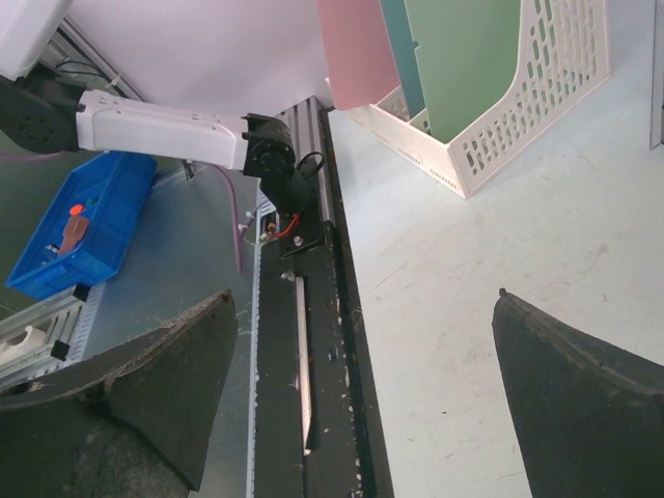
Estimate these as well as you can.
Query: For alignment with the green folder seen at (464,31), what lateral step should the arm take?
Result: 0.101 metres right
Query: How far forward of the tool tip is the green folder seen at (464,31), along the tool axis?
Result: 0.385 metres
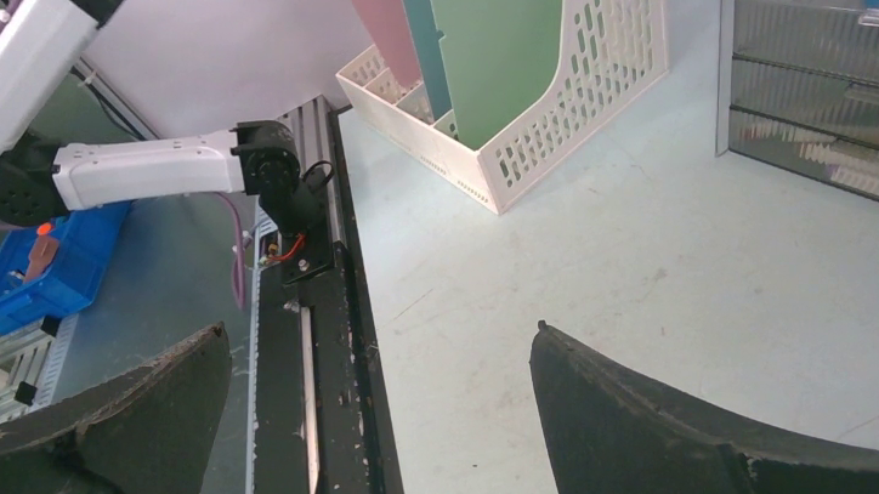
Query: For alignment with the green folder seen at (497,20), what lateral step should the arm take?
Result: 0.101 metres right
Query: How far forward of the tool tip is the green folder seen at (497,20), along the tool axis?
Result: 0.383 metres
